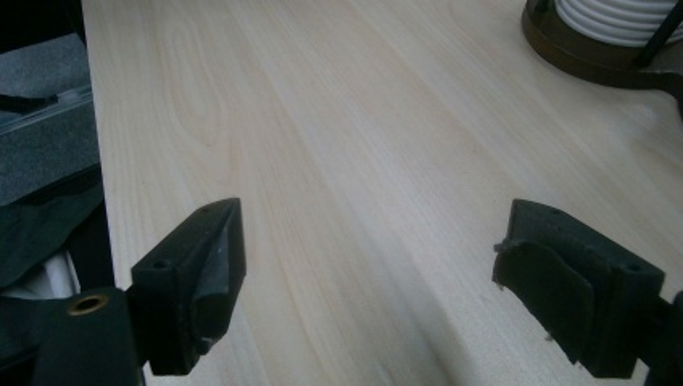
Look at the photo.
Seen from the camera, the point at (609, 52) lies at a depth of 19 cm.
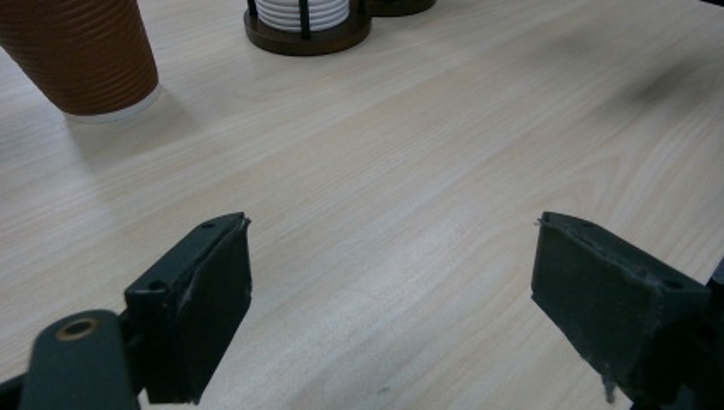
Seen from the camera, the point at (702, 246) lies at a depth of 17 cm.
